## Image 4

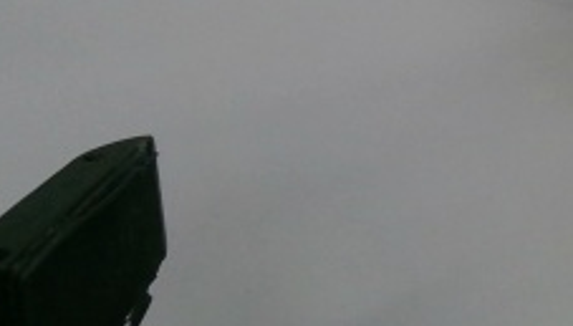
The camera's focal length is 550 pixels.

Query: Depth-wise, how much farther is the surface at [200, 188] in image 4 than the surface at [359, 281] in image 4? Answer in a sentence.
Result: The surface at [200, 188] in image 4 sits 0.029 meters further back.
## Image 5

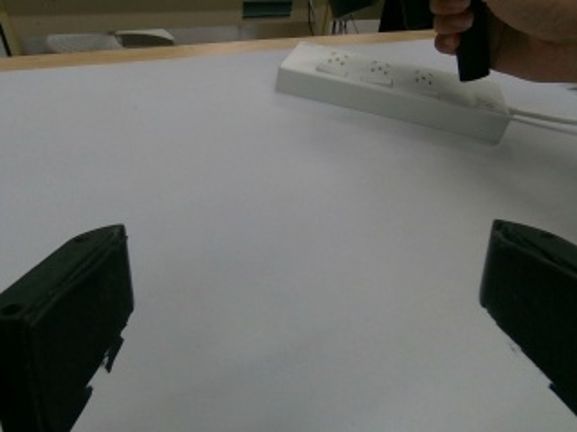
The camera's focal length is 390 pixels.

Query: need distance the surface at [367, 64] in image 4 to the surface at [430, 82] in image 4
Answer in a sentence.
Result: That's roughly 0.033 meters.
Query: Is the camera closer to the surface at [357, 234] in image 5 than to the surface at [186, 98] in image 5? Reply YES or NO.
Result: YES
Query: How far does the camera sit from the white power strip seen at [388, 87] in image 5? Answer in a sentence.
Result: I'd estimate 0.368 meters.
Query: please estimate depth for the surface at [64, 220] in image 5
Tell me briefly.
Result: Roughly 0.220 meters from the viewpoint.
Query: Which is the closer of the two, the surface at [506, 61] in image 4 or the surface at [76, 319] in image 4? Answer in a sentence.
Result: That would be the surface at [76, 319] in image 4.
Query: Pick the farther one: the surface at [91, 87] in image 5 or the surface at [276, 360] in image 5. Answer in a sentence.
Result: The surface at [91, 87] in image 5 is the farther one.
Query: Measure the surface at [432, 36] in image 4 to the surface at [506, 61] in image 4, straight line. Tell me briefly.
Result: ~0.042 meters
